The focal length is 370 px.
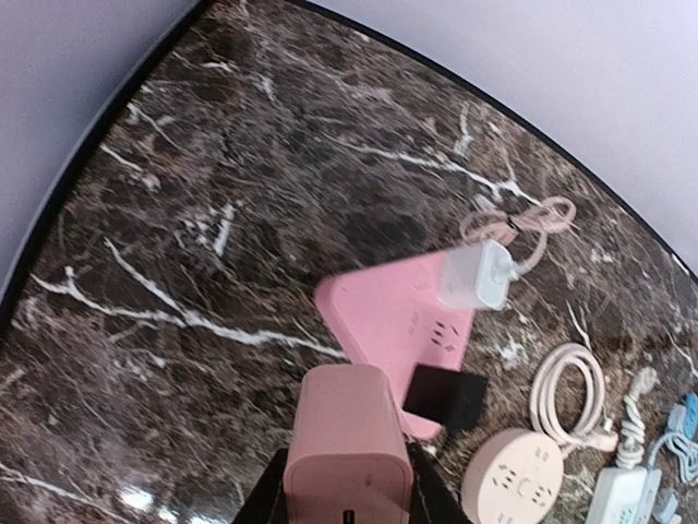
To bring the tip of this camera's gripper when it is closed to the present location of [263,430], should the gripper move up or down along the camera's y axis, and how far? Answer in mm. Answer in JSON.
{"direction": "down", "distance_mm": 66}

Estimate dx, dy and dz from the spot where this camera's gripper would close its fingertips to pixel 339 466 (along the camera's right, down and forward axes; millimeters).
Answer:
(-2, -13, -25)

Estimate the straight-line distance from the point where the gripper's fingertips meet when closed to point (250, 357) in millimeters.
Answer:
177

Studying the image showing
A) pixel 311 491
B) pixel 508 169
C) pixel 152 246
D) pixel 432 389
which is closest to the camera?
pixel 311 491

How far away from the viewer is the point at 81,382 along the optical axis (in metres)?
0.220

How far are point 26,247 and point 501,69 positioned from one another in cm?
47.9

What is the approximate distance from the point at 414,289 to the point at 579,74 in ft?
0.952

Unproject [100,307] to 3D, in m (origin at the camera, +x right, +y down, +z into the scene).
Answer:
(-0.175, 0.032, 0.235)

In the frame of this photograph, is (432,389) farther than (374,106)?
No

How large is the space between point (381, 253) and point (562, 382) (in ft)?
0.758

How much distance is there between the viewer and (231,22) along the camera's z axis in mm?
305

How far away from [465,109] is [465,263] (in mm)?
196

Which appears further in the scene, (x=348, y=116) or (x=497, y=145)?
(x=497, y=145)

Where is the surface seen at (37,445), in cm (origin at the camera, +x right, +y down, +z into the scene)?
(-23.3, 14.1, 19.9)

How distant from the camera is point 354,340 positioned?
230 mm

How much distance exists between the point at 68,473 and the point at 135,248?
0.611ft

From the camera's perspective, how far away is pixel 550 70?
0.311m

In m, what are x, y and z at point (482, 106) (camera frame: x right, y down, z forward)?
(0.153, -0.168, 0.358)

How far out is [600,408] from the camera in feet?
1.000

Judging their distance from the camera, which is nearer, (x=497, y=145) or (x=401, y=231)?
(x=401, y=231)

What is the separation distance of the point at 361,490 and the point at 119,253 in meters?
0.251

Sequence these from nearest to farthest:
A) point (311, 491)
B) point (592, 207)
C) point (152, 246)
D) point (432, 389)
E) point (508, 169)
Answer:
1. point (311, 491)
2. point (432, 389)
3. point (152, 246)
4. point (508, 169)
5. point (592, 207)

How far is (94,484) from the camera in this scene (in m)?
0.206

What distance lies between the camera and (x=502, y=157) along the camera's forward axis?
34.8cm

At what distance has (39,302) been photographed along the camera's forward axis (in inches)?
8.72

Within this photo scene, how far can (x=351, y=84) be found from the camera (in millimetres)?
320

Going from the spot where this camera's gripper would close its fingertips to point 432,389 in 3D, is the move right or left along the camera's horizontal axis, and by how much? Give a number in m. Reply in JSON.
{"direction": "right", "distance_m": 0.055}
